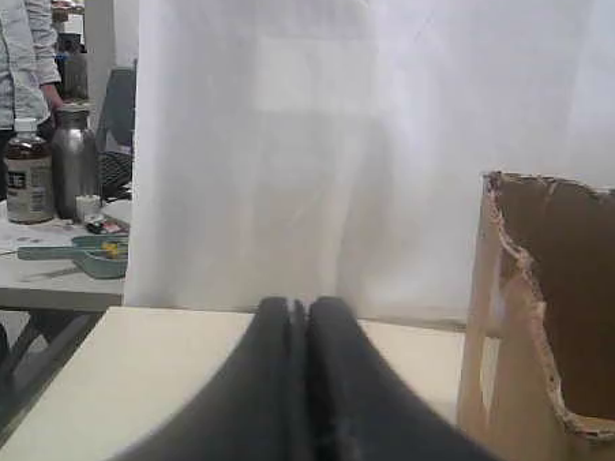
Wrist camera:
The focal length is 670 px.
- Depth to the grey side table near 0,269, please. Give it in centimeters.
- Approximately 83.0 cm.
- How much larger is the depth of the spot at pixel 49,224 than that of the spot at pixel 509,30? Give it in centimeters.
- by 38.4 cm
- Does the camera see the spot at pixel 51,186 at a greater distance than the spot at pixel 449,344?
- Yes
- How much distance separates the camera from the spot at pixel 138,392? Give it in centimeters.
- The camera is 57.2 cm from the spot at pixel 138,392.
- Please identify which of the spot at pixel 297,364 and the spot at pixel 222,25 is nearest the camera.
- Should be the spot at pixel 297,364.
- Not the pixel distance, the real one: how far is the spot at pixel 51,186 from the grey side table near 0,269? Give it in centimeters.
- About 23.9 cm apart.
